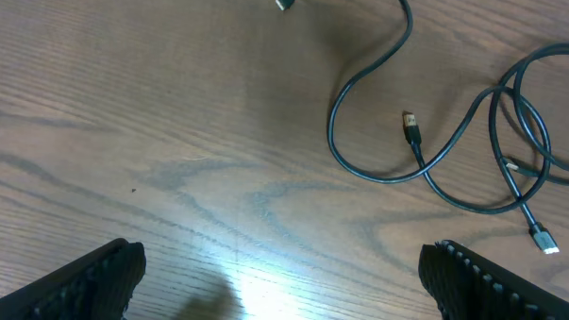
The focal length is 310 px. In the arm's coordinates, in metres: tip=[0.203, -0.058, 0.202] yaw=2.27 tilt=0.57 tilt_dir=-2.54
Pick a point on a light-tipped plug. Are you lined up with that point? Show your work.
Light-tipped plug: pixel (542, 236)
Spot straight below the gripper: (269, 208)
Error right in the image ≈ 0.281 m
Error up in the image ≈ -0.026 m
Image right, in the arm's axes = (cos(yaw), sin(yaw)) = (cos(2.27), sin(2.27)) = (-0.644, 0.765)
Image up, in the arm's axes = (-sin(yaw), cos(yaw)) = (-0.765, -0.644)
Move = error right × image right + error up × image up = 0.281 × (-0.644, 0.765) + (-0.026) × (-0.765, -0.644) = (-0.161, 0.232) m
Goal = tip + move = (0.203, -0.058) + (-0.161, 0.232) = (0.042, 0.174) m
Distance to move = √((-0.161)² + 0.232²) = 0.282 m
Lined up (within 0.02 m)? 0.282 ≥ 0.02, so no
